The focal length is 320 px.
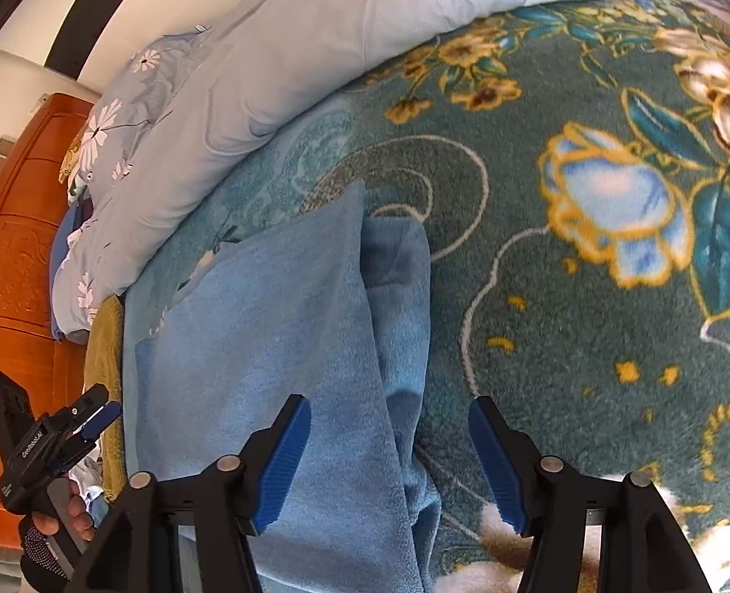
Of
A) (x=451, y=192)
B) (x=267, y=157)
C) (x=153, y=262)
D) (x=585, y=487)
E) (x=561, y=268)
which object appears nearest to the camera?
(x=585, y=487)

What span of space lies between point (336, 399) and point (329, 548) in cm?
7.8

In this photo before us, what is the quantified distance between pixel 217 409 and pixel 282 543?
0.099 metres

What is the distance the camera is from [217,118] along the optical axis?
26.6 cm

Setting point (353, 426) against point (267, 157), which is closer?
point (353, 426)

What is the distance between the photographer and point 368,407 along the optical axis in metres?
0.123

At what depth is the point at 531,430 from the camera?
0.106m

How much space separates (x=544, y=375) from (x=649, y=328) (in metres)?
0.049

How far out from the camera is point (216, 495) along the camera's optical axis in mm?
60

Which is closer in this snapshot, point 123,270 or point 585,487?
point 585,487

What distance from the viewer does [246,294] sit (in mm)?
192

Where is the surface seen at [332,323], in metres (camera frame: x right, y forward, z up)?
(-0.014, 0.140, -0.012)

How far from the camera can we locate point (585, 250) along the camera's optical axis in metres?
0.110

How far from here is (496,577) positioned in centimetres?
9.1

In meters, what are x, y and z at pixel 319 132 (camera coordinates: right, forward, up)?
(-0.038, 0.233, 0.132)

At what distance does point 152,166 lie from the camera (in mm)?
320

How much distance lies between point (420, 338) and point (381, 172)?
107 millimetres
